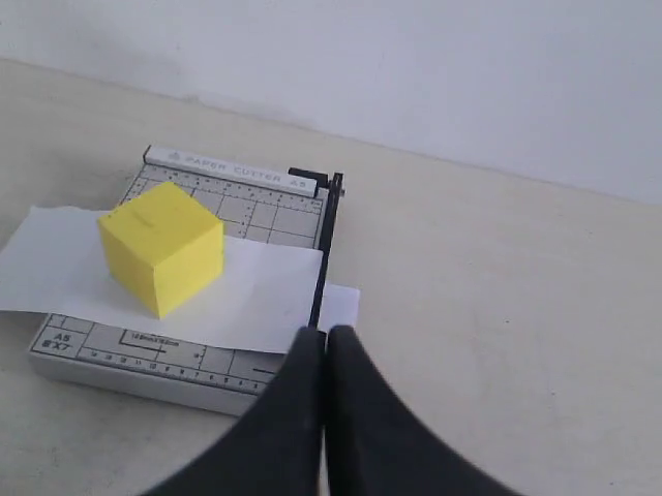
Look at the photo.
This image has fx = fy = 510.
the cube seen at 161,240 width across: 9.0 cm
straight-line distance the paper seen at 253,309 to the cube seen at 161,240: 8.9 cm
